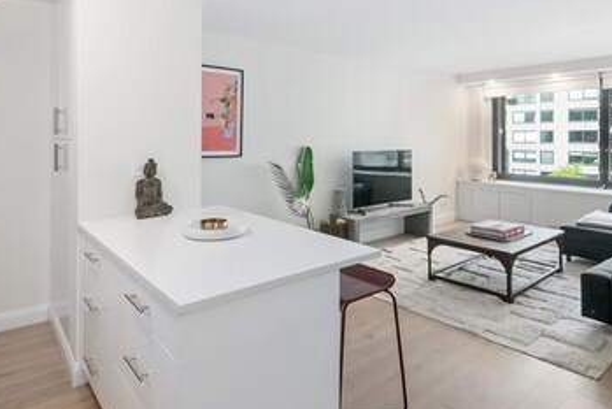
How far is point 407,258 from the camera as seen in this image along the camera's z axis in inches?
184

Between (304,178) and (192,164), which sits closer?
(192,164)

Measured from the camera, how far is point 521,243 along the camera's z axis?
12.5 feet

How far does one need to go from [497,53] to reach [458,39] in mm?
1041

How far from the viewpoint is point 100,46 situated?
2.15 meters

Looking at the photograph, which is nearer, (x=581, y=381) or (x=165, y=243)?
(x=165, y=243)

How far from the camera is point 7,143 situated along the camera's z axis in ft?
9.10

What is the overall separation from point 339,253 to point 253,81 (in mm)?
2894

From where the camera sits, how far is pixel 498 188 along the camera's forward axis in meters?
6.30

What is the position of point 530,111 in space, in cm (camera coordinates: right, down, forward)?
(331, -144, 634)

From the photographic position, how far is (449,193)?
676 centimetres

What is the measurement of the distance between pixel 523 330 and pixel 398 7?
8.04 feet

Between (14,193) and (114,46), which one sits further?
(14,193)

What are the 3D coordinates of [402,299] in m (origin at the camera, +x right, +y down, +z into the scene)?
(0.76, 0.72, 3.62)

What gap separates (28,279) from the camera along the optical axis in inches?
118

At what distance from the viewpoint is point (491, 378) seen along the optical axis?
2.58 m

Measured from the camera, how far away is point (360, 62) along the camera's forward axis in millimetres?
5171

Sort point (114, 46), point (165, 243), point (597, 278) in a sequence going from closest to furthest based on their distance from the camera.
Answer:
point (165, 243) → point (114, 46) → point (597, 278)

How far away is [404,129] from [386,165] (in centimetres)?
86

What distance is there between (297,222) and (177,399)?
349 centimetres

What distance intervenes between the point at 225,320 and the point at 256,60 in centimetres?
334

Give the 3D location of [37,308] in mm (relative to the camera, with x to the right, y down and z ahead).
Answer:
(-1923, 707, 3075)

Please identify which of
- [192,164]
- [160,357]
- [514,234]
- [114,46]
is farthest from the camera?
[514,234]
